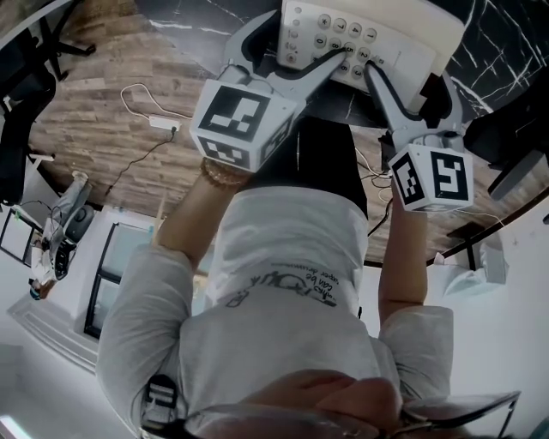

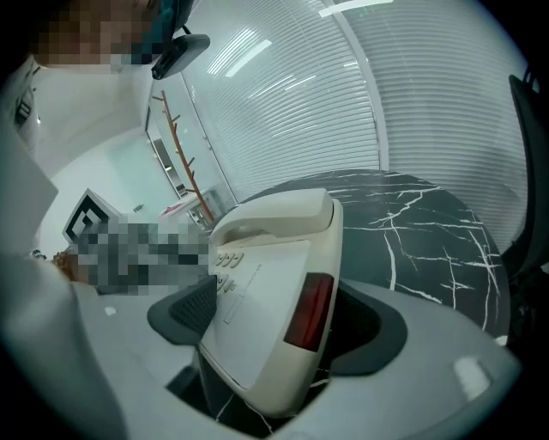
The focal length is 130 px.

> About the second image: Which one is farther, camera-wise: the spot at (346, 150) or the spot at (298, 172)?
The spot at (298, 172).
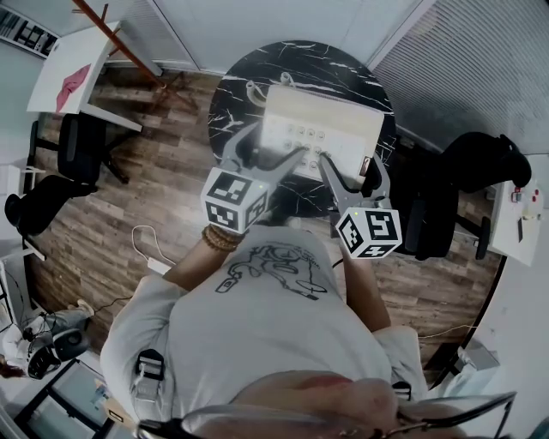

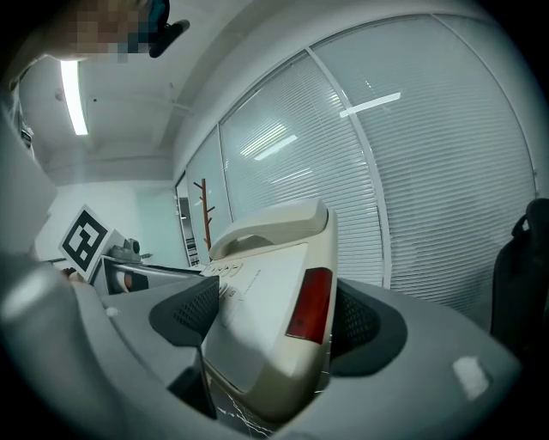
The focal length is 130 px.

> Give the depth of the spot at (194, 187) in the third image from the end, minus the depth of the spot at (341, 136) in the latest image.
518 millimetres.
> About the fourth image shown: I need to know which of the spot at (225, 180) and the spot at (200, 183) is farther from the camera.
The spot at (200, 183).
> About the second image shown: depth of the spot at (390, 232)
Approximately 210 millimetres.
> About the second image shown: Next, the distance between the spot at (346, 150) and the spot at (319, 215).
Approximately 657 millimetres.
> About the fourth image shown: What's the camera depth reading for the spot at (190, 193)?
Approximately 2079 millimetres.
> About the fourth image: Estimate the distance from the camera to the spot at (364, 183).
Approximately 601 millimetres.
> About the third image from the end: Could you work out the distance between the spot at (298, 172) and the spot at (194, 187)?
Approximately 1025 millimetres.
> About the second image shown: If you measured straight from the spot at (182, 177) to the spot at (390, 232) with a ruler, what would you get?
Approximately 2460 millimetres.
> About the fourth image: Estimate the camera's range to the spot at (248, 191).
Approximately 1133 millimetres.
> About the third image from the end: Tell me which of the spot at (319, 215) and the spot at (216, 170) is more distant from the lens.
The spot at (216, 170).
